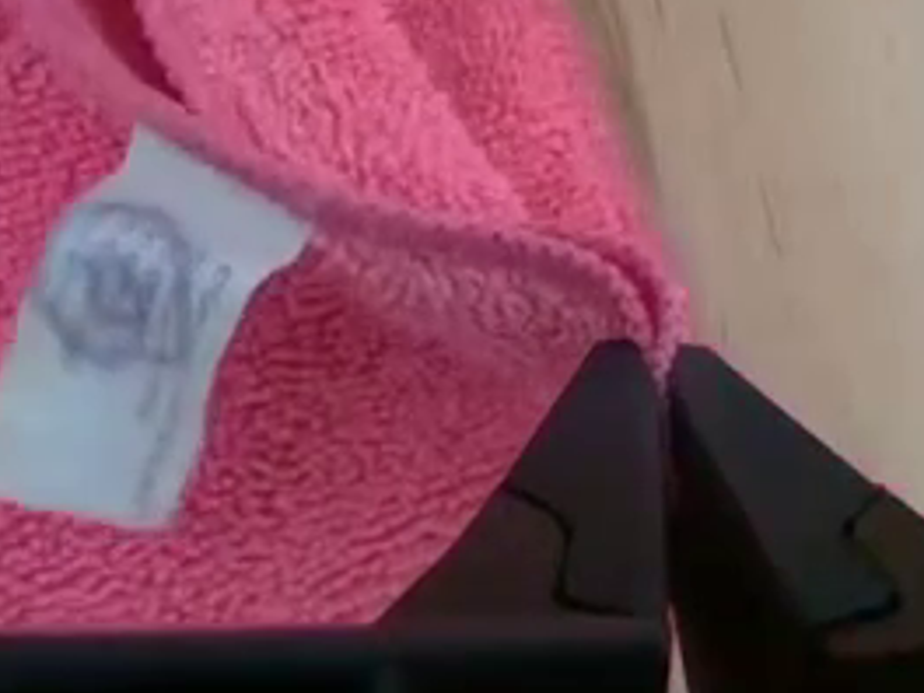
From where the picture was taken, the white tag near [169, 243] is about 11.8 cm away.
The length of the white tag near [169, 243] is about 4.1 cm.
The width across the white tag near [169, 243] works out to 2.1 cm.
